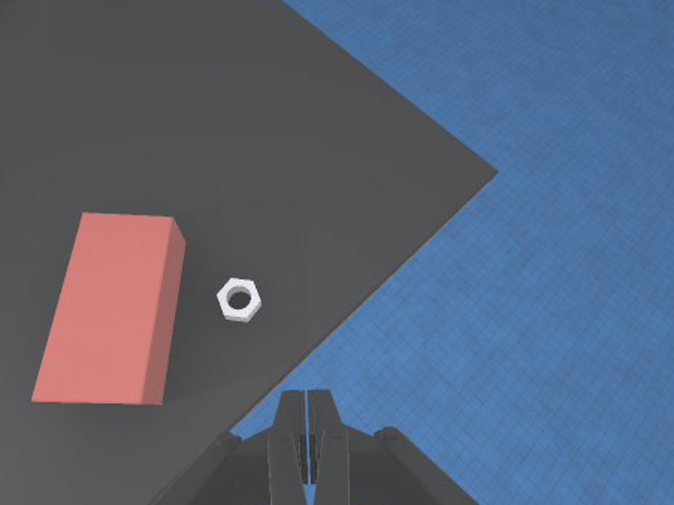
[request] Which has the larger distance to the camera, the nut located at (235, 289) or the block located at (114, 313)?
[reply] The nut
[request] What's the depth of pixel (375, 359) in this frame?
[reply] Around 87.7 cm
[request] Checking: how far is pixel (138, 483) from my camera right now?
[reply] Around 15.0 cm
